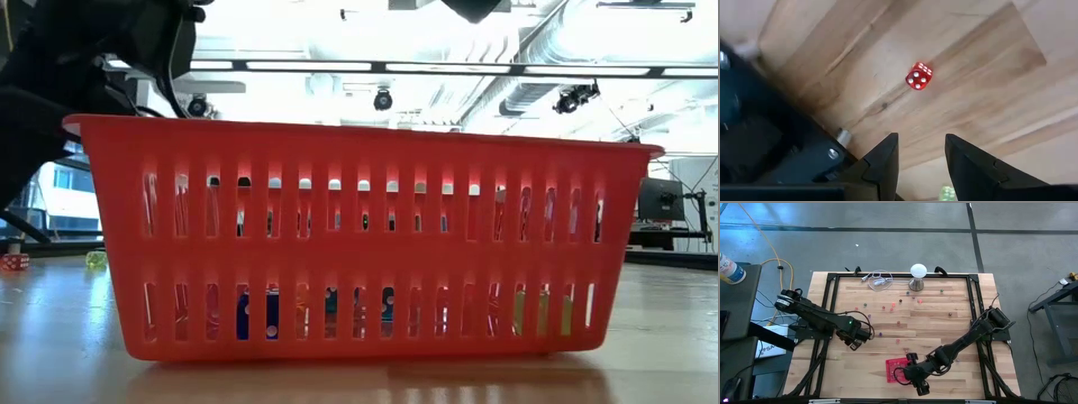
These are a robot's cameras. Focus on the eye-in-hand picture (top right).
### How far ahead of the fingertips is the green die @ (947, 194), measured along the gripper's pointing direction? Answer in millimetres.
roughly 69 mm

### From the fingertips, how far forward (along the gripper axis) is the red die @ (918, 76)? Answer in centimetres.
roughly 3.5 cm

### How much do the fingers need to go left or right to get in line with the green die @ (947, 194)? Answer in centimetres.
right 3.8 cm

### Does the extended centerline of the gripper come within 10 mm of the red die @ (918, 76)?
no

